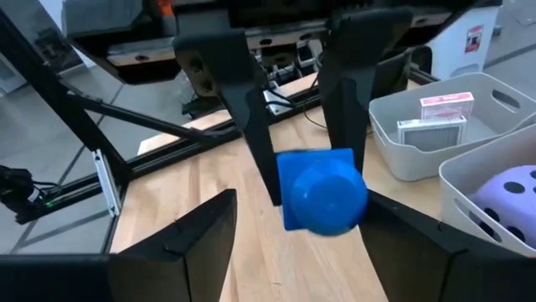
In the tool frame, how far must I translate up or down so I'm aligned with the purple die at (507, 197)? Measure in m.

0.080m down

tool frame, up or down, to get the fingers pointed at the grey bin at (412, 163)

down

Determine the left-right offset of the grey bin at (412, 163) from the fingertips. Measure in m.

0.194m right

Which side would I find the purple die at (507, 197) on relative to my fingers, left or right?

right

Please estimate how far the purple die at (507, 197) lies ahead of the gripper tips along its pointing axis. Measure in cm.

14.0cm

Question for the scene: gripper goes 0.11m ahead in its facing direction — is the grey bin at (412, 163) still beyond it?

yep

